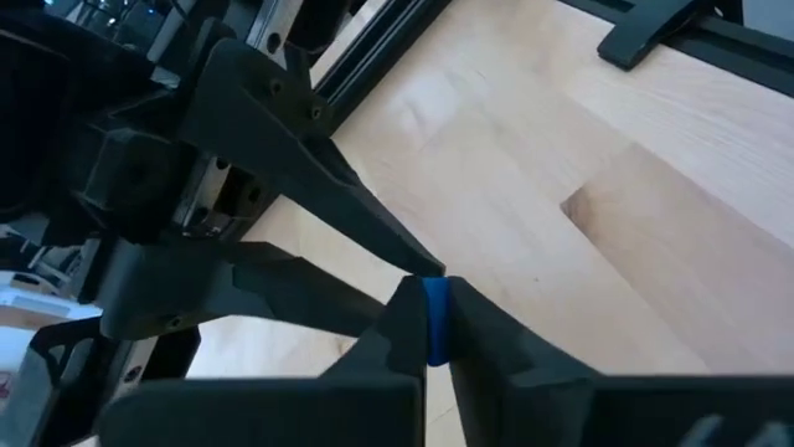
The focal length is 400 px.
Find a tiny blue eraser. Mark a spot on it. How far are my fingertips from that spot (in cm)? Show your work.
Where the fingertips would meet: pixel (437, 297), depth ≈ 11.0 cm
Tiny blue eraser: pixel (437, 284), depth ≈ 10.0 cm
Forward = object depth - fingertip depth = 10.0 - 11.0 = -1.0 cm
Right of the fingertips ≈ -0.1 cm
Down from the fingertips ≈ -0.5 cm
Straight-line distance = √(forward² + right² + down²) = √((-1.0)² + (-0.1)² + (-0.5)²) = 1.1 cm
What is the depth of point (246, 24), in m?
0.12
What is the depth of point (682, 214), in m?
0.16
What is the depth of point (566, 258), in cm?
18.8
